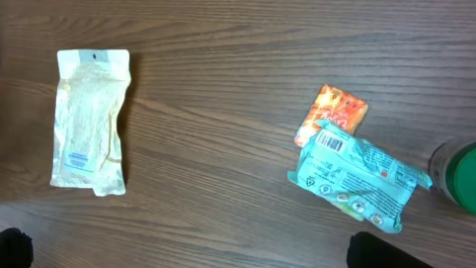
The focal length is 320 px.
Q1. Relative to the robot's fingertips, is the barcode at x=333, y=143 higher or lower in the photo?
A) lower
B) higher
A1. B

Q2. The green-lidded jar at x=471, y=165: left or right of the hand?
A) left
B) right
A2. B

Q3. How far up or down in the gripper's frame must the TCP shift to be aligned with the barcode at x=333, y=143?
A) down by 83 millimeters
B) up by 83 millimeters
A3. A

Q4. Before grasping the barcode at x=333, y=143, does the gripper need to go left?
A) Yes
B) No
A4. B

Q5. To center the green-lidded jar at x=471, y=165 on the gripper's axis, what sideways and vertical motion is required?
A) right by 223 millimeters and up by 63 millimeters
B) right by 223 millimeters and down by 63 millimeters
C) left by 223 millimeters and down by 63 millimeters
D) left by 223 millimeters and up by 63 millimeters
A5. B

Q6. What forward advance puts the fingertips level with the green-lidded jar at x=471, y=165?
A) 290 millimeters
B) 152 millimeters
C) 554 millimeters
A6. B

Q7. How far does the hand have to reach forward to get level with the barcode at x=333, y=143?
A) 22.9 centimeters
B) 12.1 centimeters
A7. A

